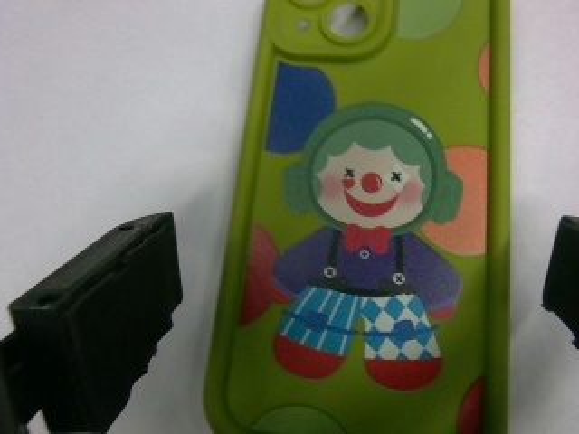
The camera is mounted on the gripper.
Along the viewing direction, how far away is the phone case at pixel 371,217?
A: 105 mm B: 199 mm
A: 105 mm
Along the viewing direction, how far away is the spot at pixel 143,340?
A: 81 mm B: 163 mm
A: 81 mm
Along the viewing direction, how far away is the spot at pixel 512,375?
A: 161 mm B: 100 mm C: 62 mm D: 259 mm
B: 100 mm
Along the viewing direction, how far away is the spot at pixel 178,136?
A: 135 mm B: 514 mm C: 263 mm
A: 135 mm
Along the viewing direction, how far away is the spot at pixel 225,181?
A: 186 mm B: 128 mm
B: 128 mm
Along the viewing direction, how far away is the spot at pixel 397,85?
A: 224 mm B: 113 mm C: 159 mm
B: 113 mm
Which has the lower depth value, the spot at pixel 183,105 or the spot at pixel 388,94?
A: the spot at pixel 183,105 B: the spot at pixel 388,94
B: the spot at pixel 388,94
